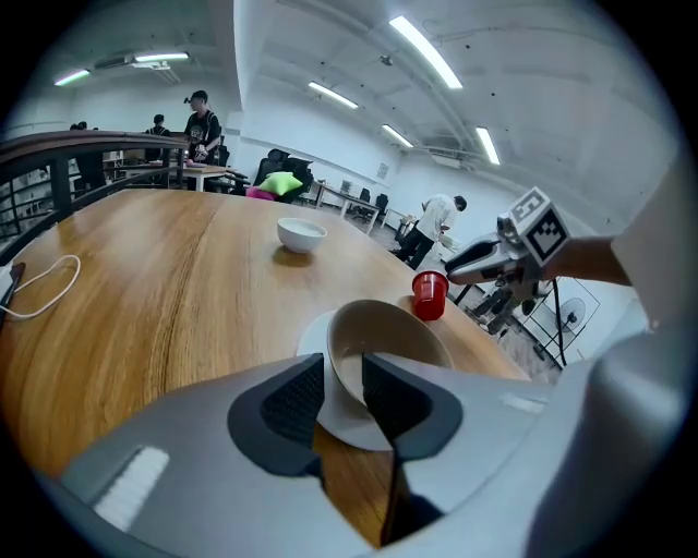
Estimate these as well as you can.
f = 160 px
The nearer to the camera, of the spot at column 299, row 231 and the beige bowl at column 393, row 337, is the beige bowl at column 393, row 337.
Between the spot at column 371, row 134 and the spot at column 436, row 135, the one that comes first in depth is the spot at column 436, row 135.
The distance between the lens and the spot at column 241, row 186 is 1196 millimetres.
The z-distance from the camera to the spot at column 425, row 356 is 134 millimetres.
